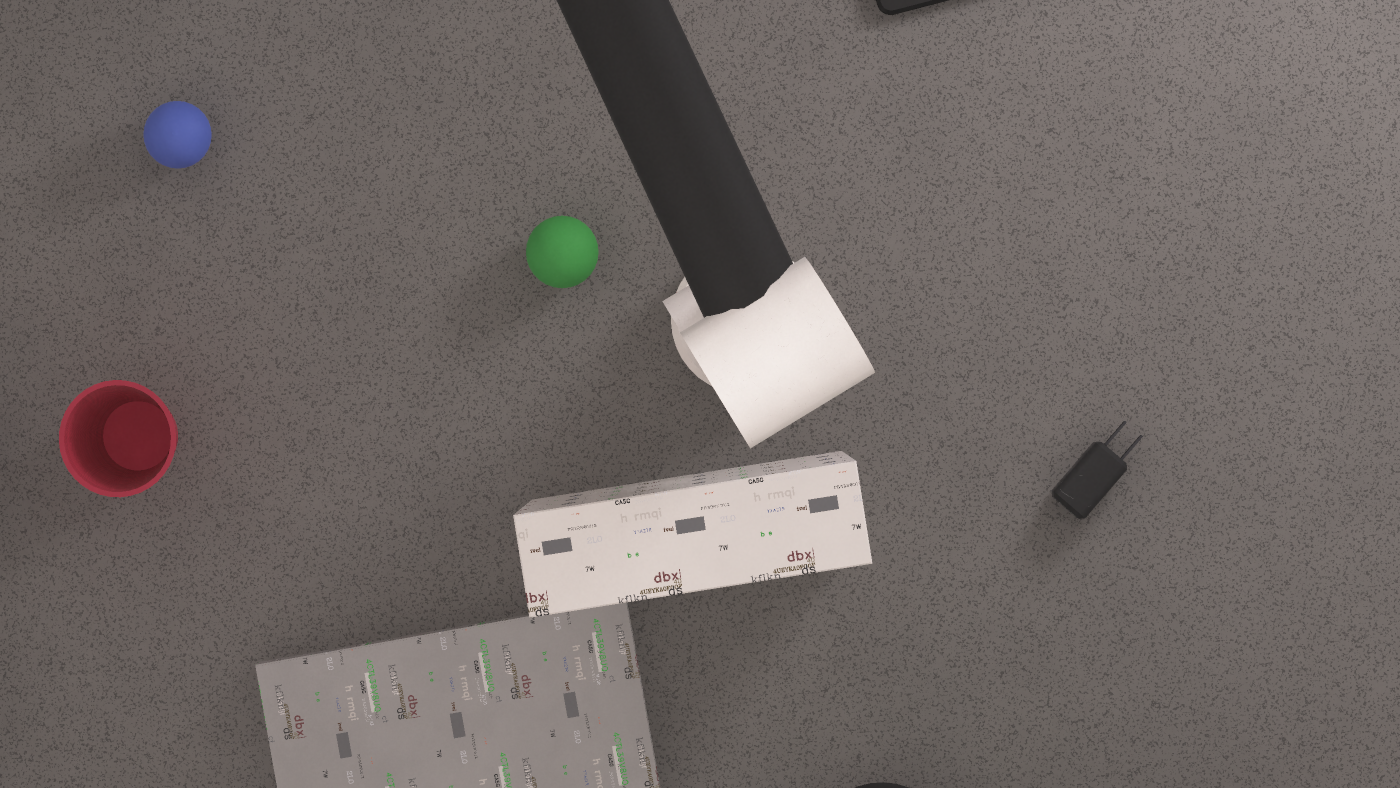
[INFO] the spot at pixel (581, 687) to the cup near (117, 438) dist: 0.31 m
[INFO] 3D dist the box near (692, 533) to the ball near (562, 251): 0.29 m
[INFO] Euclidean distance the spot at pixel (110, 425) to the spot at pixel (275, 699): 0.19 m
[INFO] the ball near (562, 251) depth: 2.74 m
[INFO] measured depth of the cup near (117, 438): 2.78 m
